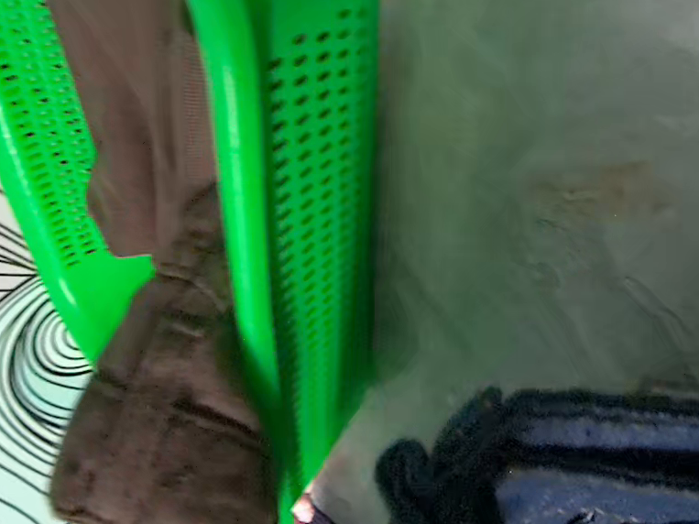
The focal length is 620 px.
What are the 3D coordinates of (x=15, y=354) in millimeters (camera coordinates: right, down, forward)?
(-236, 57, 505)

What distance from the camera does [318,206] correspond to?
25.2cm

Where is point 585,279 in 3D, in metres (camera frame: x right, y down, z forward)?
(0.092, 0.006, 0.231)

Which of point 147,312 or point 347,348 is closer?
point 147,312

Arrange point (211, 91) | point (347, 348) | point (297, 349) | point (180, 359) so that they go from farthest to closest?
1. point (347, 348)
2. point (297, 349)
3. point (180, 359)
4. point (211, 91)

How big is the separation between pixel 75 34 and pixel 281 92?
7.49 inches

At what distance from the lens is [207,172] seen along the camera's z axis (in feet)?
0.688

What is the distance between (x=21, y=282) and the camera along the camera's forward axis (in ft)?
1.565

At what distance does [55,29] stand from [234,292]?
228 millimetres

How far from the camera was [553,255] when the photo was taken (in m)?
0.237

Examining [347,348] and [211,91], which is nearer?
[211,91]

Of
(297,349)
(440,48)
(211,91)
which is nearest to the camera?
(211,91)

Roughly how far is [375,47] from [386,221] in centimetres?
9.3

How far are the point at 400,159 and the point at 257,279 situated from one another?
9.8 centimetres

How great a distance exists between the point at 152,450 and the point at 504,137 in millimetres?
150

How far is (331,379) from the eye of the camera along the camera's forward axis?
0.338m

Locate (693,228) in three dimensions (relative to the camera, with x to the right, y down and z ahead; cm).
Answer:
(11.1, -1.0, 18.5)

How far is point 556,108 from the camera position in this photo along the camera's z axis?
202 millimetres

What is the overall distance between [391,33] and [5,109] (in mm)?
257

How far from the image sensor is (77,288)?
480mm

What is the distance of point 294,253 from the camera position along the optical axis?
0.251 metres

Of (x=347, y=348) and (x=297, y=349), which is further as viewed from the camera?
(x=347, y=348)

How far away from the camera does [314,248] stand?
10.36 inches
